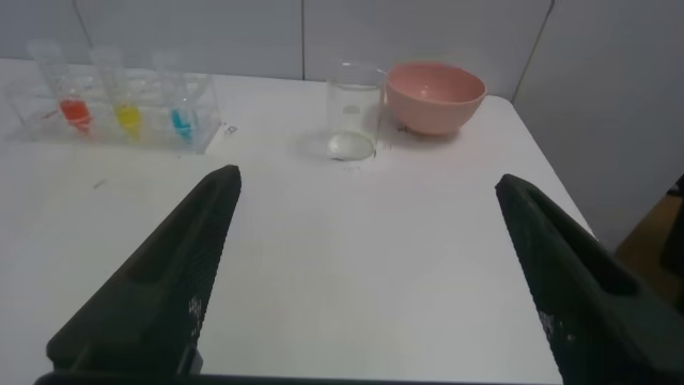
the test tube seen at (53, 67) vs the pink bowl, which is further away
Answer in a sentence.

The farther one is the pink bowl.

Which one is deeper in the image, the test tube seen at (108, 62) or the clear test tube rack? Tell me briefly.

Probably the clear test tube rack.

